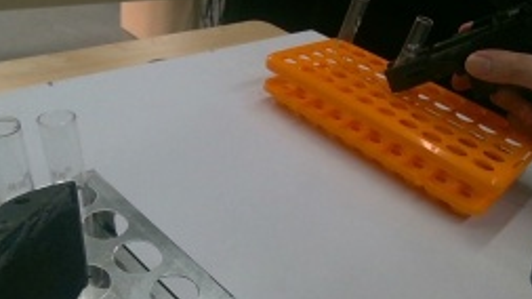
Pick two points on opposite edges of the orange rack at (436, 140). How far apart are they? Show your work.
True span ≈ 24.1 cm
Opposite edges: (278, 52), (511, 182)
Apparent span = √((511 − 278)² + (182 − 52)²) = 267 px
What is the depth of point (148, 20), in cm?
207.6
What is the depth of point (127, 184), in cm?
33.1
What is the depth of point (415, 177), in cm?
37.4
